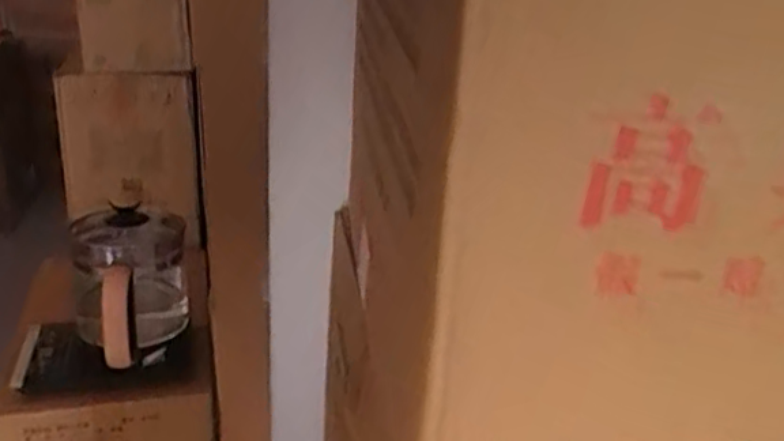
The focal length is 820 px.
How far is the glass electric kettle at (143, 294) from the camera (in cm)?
108.6
